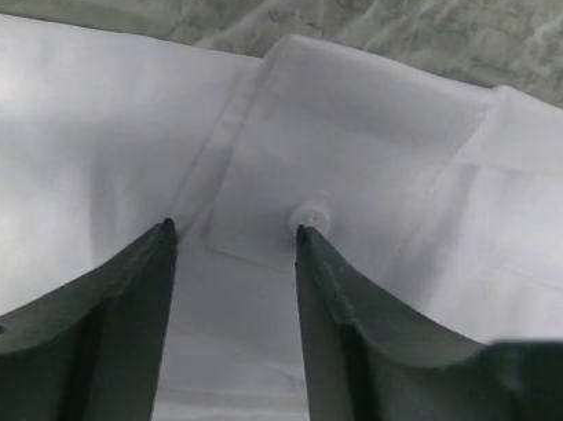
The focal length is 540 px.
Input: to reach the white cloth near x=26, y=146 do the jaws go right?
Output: Nope.
